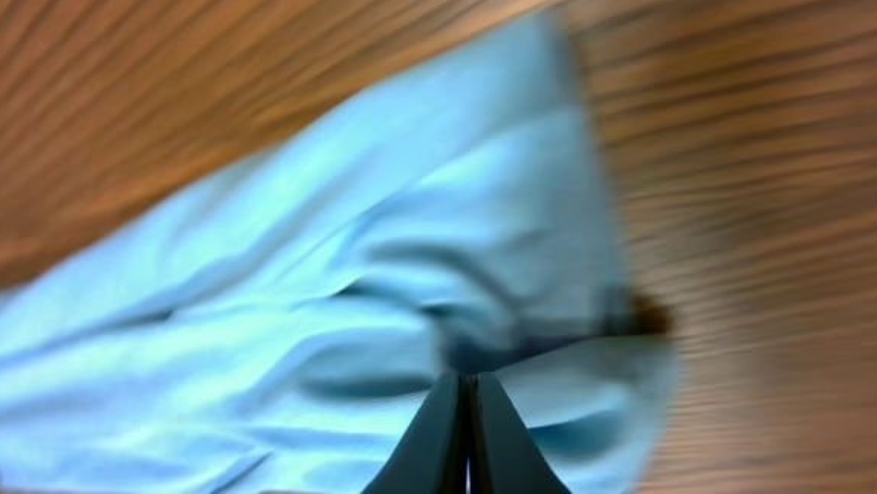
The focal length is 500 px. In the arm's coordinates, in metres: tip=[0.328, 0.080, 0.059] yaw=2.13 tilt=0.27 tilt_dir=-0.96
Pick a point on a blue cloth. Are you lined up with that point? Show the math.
Blue cloth: pixel (217, 358)
Spot straight below the gripper: (526, 237)
Error right in the image: about -0.131 m
Error up in the image: about -0.076 m
Image right, in the arm's axes = (cos(yaw), sin(yaw)) = (cos(2.13), sin(2.13)) = (-0.531, 0.848)
Image up, in the arm's axes = (-sin(yaw), cos(yaw)) = (-0.848, -0.531)
Move = error right * image right + error up * image up = -0.131 * (-0.531, 0.848) + (-0.076) * (-0.848, -0.531) = (0.134, -0.071) m
Goal = tip + move = (0.328, 0.080) + (0.134, -0.071) = (0.462, 0.009) m
Distance to move = sqrt(0.134^2 + (-0.071)^2) = 0.152 m
Lined up (within 0.02 m)? 0.152 >= 0.02, so no
